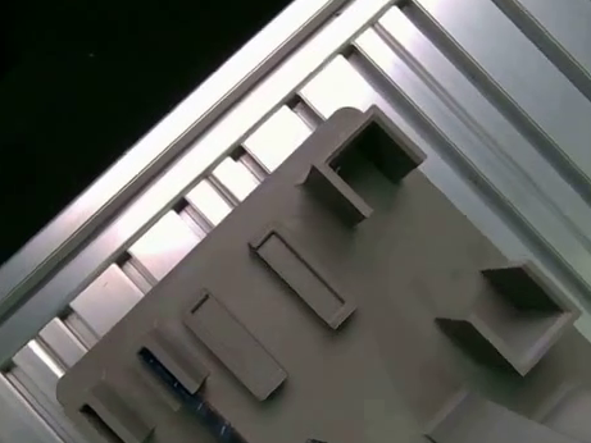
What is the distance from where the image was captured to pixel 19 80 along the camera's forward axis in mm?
975

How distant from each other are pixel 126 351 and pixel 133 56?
880mm

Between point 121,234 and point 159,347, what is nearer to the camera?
point 159,347

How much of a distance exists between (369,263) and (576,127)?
132 mm

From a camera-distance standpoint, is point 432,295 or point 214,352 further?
point 432,295

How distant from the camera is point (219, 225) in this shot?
24.8 cm

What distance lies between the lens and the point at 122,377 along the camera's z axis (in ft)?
0.771

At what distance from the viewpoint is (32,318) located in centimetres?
24.0

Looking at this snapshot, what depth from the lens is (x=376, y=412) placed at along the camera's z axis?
243 millimetres

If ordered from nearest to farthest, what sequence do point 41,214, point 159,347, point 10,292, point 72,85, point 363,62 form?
point 159,347 < point 10,292 < point 363,62 < point 41,214 < point 72,85

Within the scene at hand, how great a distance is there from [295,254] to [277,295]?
0.023 meters

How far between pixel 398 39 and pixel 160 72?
804 millimetres

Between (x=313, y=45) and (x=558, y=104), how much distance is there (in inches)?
5.15

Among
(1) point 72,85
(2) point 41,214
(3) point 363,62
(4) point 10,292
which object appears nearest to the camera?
(4) point 10,292

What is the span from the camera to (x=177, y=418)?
23.5 cm

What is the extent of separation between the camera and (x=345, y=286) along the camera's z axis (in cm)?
24.9

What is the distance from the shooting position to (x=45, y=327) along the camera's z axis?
0.788ft

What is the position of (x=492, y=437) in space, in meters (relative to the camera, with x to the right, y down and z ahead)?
(0.076, 0.084, 0.195)

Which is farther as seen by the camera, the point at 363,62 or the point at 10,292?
the point at 363,62

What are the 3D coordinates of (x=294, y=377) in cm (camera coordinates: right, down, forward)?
(-0.1, 7.5, 24.2)

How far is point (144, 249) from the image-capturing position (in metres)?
0.249

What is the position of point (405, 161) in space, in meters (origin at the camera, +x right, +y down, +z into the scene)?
(0.048, -0.026, 0.230)

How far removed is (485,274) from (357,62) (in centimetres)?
12.6
